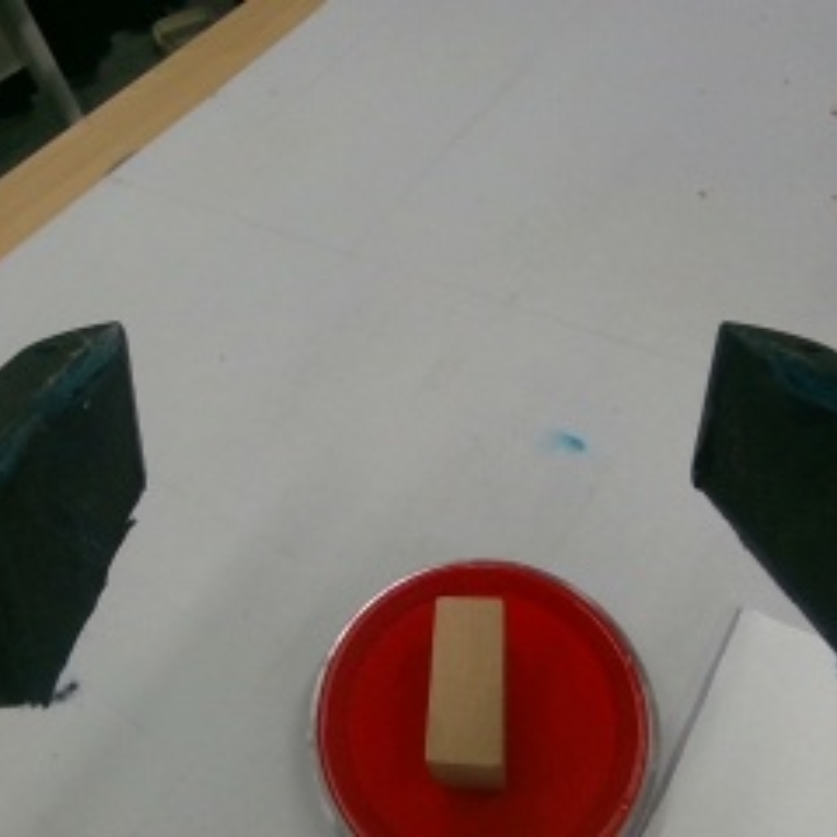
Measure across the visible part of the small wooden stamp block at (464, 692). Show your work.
Actual size ≈ 1.5 cm
Opposite edges: (430, 692), (503, 692)
Apparent size = 503 − 430 = 73 px
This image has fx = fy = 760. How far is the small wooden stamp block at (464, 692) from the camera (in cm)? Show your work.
Distance = focal length × actual size ÷ apparent size = 760 × 1.5 ÷ 73 = 15.6 cm
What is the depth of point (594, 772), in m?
0.162
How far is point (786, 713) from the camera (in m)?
0.174
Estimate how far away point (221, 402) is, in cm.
26.5
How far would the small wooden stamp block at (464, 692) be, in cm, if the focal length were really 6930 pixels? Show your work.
Distance = focal length × actual size ÷ apparent size = 6930 × 1.5 ÷ 73 = 142.4 cm
